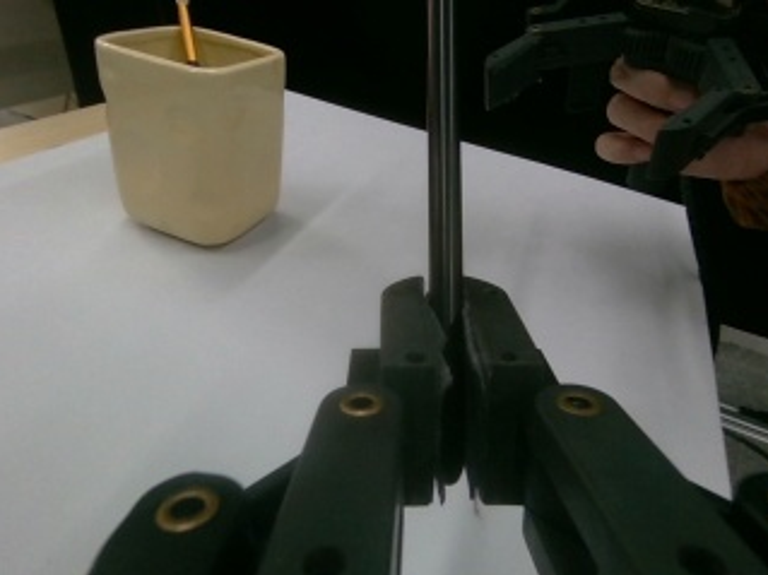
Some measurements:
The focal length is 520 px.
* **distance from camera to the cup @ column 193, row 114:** 11 inches
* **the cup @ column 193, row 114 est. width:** 4 inches
